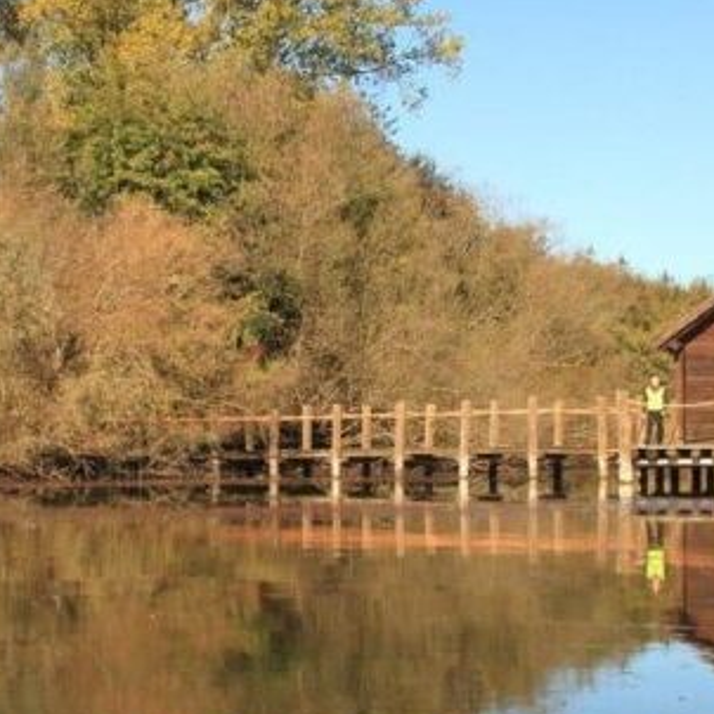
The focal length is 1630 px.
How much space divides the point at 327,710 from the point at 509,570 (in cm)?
836

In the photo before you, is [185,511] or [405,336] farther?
[405,336]

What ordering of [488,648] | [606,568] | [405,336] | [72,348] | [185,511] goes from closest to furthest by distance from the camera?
1. [488,648]
2. [606,568]
3. [185,511]
4. [72,348]
5. [405,336]

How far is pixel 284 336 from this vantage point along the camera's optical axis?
140 ft

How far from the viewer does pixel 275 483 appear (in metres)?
36.6

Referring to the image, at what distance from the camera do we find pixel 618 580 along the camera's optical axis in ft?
52.4

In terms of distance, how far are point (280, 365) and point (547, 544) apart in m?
20.8

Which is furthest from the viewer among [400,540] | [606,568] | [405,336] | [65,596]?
[405,336]

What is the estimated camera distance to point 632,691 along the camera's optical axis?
31.4 feet

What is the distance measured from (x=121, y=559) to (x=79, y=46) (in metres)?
32.3

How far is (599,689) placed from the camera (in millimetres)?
9634

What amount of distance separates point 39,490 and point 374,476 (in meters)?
11.0

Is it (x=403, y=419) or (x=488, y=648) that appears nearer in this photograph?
(x=488, y=648)

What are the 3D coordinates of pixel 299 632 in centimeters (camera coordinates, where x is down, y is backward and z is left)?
(199, -1175, 42)

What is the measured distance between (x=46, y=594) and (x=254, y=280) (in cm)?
2767

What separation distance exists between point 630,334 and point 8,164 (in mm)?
24363

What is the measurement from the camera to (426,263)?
4474cm

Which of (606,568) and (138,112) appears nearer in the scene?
(606,568)

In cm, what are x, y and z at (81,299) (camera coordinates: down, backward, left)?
(-128, -3570, 605)

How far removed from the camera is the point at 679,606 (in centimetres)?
1382

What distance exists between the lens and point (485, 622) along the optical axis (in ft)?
40.7

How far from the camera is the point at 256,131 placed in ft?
138

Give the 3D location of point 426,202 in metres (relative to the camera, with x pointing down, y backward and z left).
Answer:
(-4.52, -48.30, -2.02)
